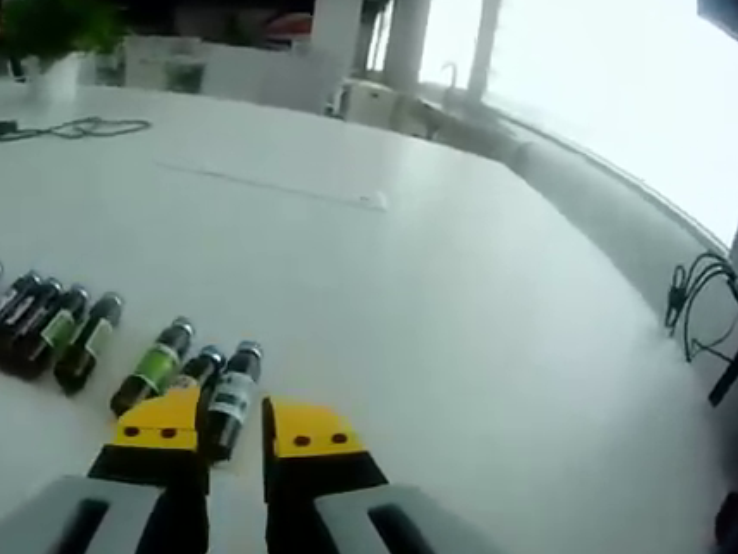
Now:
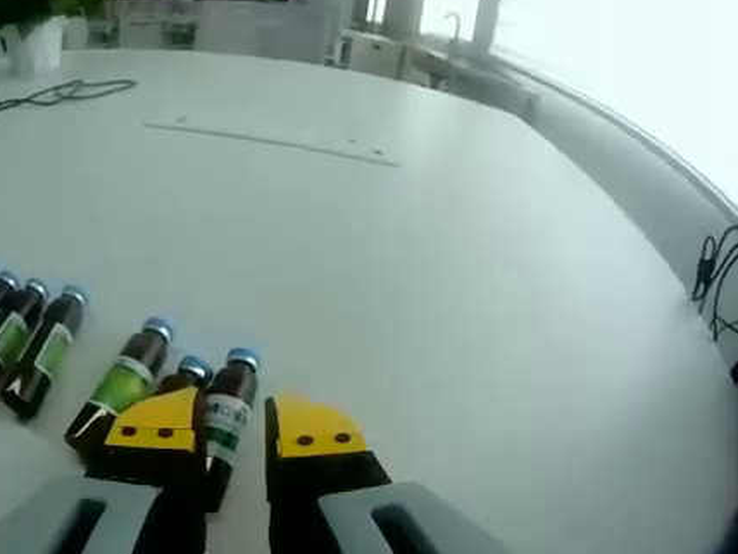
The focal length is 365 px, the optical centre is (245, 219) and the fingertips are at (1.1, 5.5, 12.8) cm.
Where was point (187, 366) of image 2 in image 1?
[207, 352]
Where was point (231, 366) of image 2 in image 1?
[241, 354]
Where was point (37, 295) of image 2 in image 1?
[81, 297]
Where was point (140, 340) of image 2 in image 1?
[170, 333]
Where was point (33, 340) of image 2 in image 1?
[83, 330]
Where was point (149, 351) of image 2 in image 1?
[177, 340]
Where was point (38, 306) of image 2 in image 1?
[83, 305]
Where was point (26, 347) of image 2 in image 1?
[77, 335]
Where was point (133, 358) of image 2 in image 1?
[166, 344]
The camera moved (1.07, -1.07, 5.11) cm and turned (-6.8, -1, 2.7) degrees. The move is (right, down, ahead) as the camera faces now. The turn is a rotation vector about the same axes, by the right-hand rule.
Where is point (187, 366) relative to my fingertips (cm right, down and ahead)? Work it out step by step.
Match in image 1: (207, 352)
Lens distortion: small
Without the rotation = (207, 352) rotated by (6.8, 1, -2.7) degrees = (220, 306)
Shift in y = 306 − 366 = -60 px
Pixels from centre = 306 − 219 = 87 px
Depth = (focal length × move down − pixels from centre × move ahead) / shift = (365 × (-1.07) − 87 × 5.11) / (-60) = (-390.55 − 444.57) / (-60) = -835.12 / (-60) = 13.9 cm
Right of the camera ≈ -2.4 cm
Down from the camera ≈ 6.0 cm
Offset = (right, down, depth) − fingertips = (-2.4, 6.0, 13.9) − (1.1, 5.5, 12.8) = (-3.5, 0.5, 1.1) cm
Between the fingers? maybe
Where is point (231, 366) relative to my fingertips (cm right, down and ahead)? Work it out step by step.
Match in image 1: (241, 354)
Lens distortion: small
Without the rotation = (241, 354) rotated by (6.8, 1, -2.7) degrees = (253, 307)
Shift in y = 307 − 366 = -59 px
Pixels from centre = 307 − 219 = 88 px
Depth = (focal length × move down − pixels from centre × move ahead) / shift = (365 × (-1.07) − 88 × 5.11) / (-59) = (-390.55 − 449.68) / (-59) = -840.23 / (-59) = 14.2 cm
Right of the camera ≈ -0.6 cm
Down from the camera ≈ 6.1 cm
Offset = (right, down, depth) − fingertips = (-0.6, 6.1, 14.2) − (1.1, 5.5, 12.8) = (-1.7, 0.6, 1.4) cm
Between the fingers? no
